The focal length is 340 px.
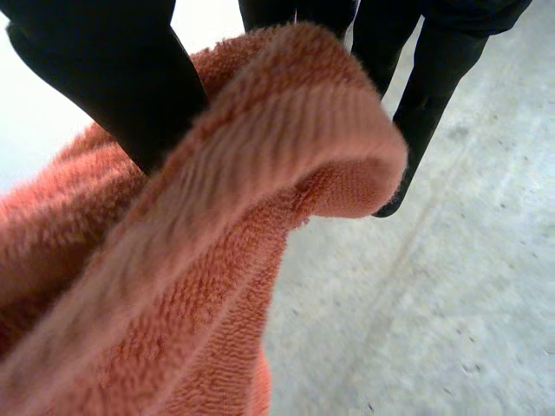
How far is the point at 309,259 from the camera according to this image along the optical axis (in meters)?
0.77

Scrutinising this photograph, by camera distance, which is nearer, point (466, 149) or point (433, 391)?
point (433, 391)

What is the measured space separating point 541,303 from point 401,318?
222mm

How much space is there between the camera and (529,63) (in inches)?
33.05

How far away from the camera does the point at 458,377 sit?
542mm

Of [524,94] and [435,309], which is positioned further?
[524,94]

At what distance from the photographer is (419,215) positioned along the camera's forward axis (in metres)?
0.73

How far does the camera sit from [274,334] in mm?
697

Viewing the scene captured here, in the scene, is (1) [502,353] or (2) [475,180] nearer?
(1) [502,353]

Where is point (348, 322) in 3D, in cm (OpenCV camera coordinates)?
(14.2, 22.7, 65.6)

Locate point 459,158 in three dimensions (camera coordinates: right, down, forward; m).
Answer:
(0.417, -0.106, 0.767)

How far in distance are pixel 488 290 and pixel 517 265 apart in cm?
6.9

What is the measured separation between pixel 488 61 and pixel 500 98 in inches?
5.90

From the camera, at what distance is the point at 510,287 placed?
0.58 m

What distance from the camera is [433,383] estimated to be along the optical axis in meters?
0.55

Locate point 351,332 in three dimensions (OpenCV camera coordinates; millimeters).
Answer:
(146, 240, 644)

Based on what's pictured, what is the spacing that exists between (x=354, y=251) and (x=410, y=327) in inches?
7.40

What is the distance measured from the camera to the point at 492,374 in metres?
0.53

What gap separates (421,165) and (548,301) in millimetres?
364

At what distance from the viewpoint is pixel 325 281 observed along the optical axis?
72.2 centimetres

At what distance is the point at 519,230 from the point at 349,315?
1.163 feet
